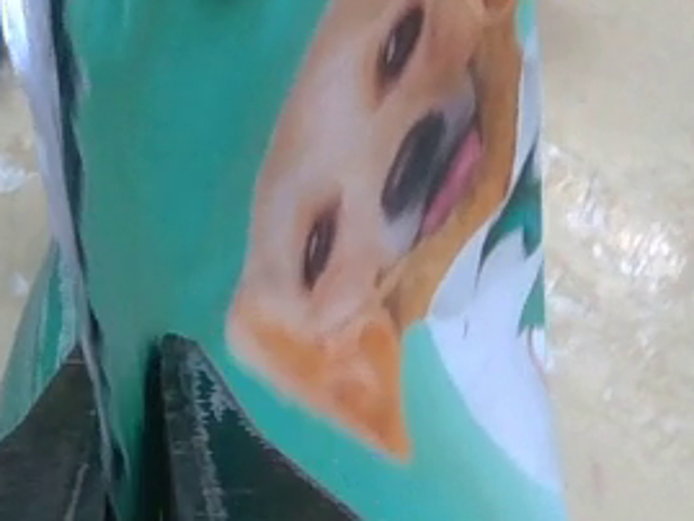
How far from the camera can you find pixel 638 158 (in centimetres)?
50.7

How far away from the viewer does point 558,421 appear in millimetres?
488

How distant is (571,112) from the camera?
0.503 m

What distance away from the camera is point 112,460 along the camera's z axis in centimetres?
10.9

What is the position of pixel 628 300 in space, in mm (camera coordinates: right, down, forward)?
(115, 16, 500)

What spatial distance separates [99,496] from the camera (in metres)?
0.094

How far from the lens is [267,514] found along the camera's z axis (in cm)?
9.1

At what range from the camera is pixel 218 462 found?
103mm

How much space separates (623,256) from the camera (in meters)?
0.501

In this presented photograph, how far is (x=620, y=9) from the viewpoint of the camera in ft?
1.679
